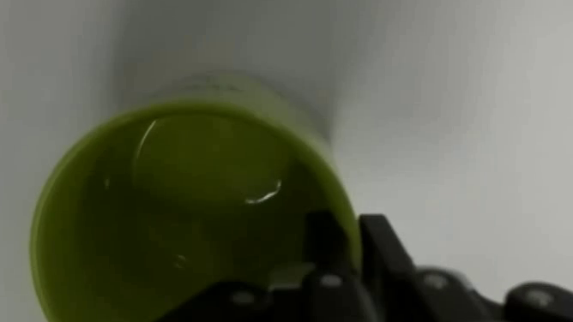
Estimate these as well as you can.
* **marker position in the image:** not in the image
